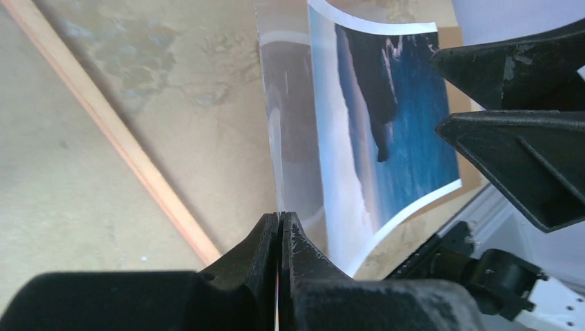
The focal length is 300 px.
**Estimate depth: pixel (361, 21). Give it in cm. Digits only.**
43.2

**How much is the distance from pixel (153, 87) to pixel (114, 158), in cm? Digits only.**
8.4

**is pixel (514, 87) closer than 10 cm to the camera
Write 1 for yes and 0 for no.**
0

